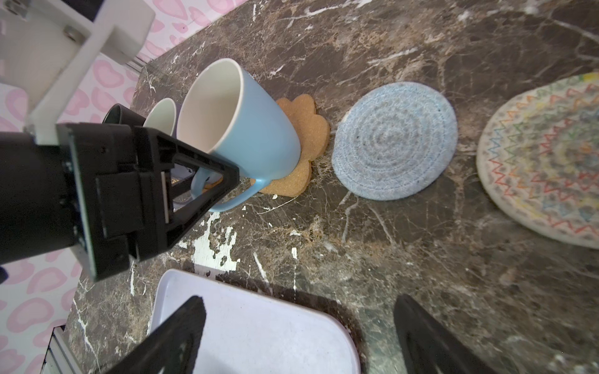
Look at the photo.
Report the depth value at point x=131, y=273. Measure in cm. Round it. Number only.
40
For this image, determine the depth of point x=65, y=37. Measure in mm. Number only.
105
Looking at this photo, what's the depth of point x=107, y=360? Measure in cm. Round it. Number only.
38
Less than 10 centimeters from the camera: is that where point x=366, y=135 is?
no
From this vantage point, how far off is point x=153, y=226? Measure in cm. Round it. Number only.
11
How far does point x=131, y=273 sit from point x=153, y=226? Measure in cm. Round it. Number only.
40
